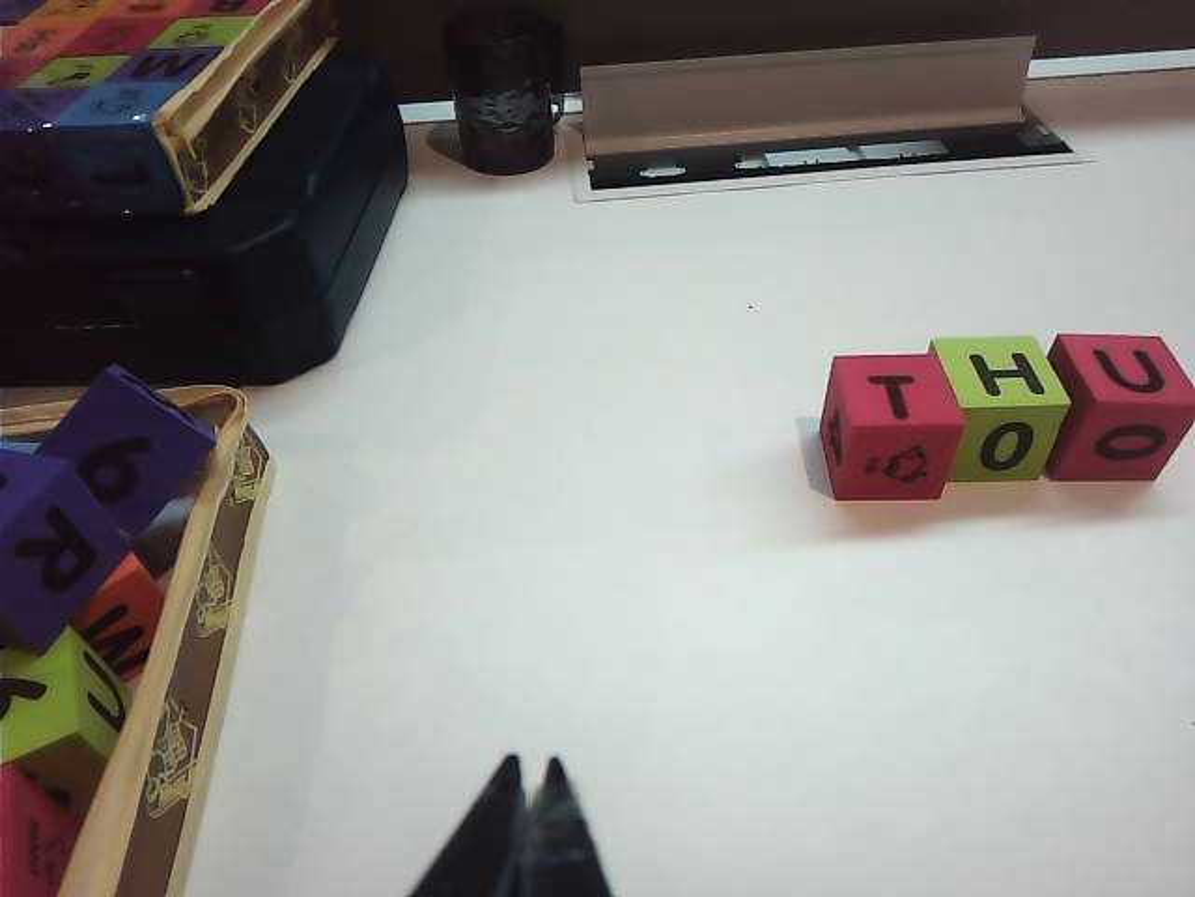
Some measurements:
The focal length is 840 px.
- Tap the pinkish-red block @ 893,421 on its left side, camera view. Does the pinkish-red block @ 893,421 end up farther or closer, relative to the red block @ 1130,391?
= closer
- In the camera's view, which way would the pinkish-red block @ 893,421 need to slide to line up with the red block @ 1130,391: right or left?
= right
